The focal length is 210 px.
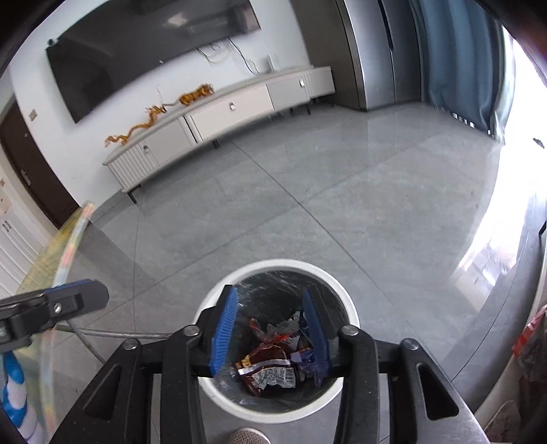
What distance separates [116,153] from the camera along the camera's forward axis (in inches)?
40.42

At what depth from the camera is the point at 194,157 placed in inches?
57.10

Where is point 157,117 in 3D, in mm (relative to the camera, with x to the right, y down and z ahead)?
(-811, -871, 1178)

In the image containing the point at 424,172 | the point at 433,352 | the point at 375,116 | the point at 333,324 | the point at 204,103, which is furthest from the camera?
the point at 375,116

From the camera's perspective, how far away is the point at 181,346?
0.224 feet

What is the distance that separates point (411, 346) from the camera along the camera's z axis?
2.53 inches

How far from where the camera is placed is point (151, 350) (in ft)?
0.229

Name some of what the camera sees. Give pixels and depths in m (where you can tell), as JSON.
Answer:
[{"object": "floor", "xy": [308, 205], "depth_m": 0.795}, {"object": "white wastebasket", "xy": [216, 293]}]

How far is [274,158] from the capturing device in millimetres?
1095

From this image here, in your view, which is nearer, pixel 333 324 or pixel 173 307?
pixel 333 324

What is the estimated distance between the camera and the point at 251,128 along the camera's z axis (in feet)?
4.976

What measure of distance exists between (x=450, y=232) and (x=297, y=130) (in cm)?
111.7

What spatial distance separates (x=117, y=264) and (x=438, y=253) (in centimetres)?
142.1

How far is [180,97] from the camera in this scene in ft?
3.692

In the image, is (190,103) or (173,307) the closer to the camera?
(173,307)

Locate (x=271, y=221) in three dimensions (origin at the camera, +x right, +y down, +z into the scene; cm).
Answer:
(0.7, -6.3, 79.0)

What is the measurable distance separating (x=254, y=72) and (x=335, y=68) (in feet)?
2.127

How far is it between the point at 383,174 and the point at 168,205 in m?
1.129
